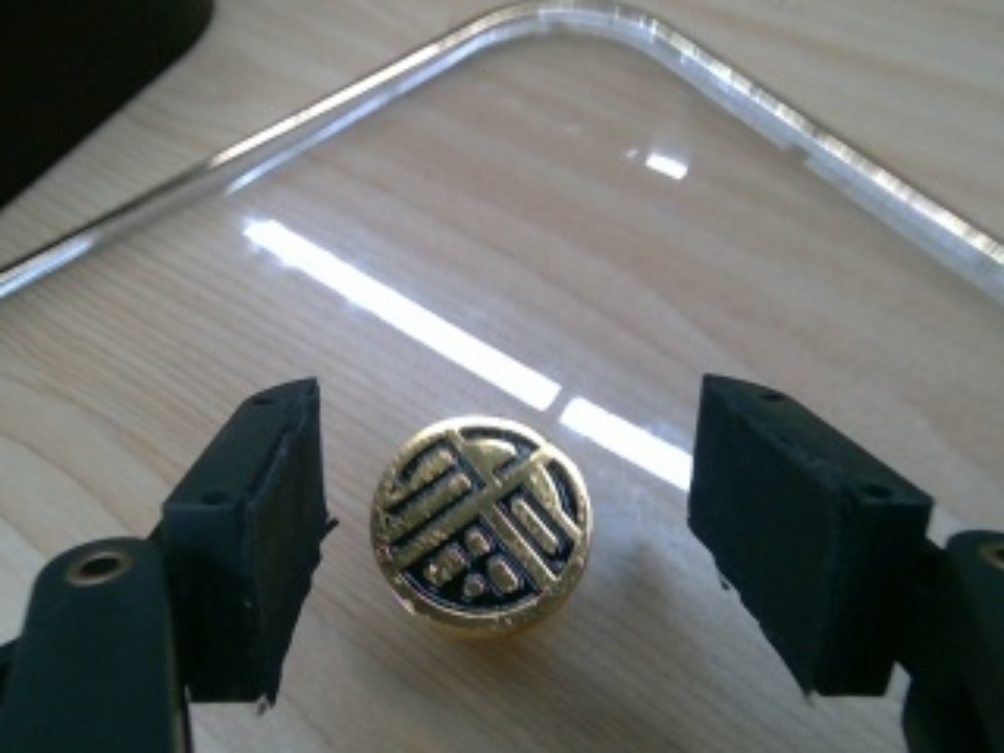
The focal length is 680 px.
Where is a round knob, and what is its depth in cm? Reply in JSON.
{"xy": [481, 522], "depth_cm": 10.4}
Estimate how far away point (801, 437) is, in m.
0.078
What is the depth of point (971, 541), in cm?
6.5
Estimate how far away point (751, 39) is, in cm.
19.4
